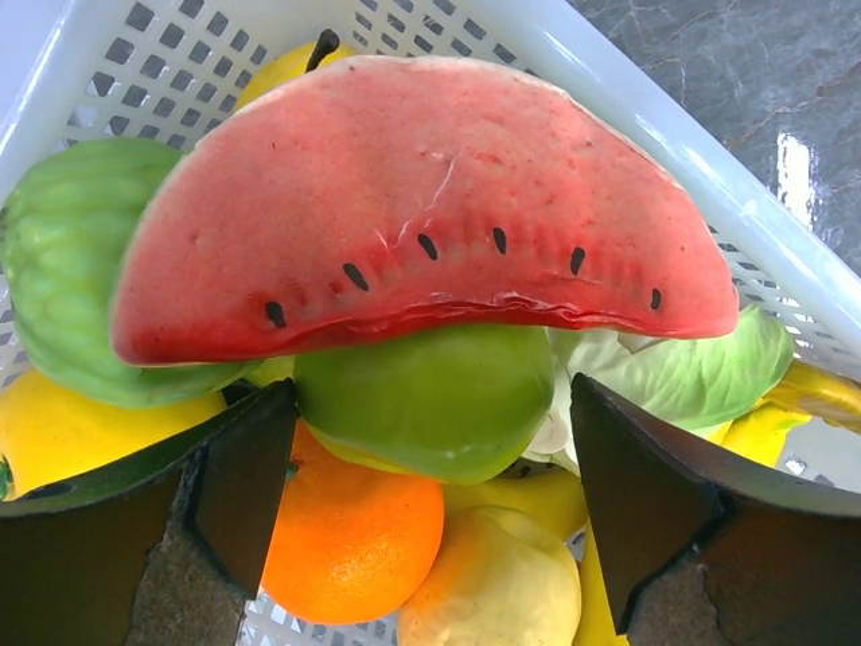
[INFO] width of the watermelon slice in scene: 6.2 cm
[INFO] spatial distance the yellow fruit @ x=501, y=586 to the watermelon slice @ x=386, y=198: 14.7 cm
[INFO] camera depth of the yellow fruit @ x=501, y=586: 18.9 cm
